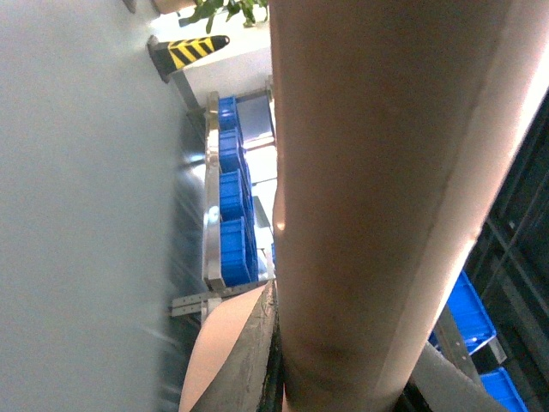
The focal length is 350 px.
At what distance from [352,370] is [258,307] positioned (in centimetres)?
2.9

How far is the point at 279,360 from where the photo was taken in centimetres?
7.1

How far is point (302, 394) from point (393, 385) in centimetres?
1.9

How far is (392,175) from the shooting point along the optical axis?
1.86 inches

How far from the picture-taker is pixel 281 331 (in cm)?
6.9

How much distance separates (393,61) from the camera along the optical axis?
41 mm

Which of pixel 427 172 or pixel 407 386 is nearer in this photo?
pixel 427 172

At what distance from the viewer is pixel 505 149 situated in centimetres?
4.8

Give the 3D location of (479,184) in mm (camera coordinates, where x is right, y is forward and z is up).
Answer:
(28, 49, 4)

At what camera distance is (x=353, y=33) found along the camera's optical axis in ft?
0.133

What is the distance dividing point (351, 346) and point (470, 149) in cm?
3.8

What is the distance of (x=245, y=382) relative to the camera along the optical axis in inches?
2.50

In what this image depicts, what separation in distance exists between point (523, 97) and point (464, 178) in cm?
1.2

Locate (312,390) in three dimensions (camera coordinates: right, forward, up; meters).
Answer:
(0.006, 0.069, -0.036)

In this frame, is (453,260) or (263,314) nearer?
(453,260)

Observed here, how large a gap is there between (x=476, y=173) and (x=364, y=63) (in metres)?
0.022

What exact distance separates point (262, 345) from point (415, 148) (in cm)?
4.9

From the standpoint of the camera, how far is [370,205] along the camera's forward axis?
0.050 meters

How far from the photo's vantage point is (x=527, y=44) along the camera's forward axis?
0.041m

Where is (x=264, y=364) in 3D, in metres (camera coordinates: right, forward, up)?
(-0.003, 0.067, -0.030)

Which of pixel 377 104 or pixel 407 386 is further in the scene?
pixel 407 386
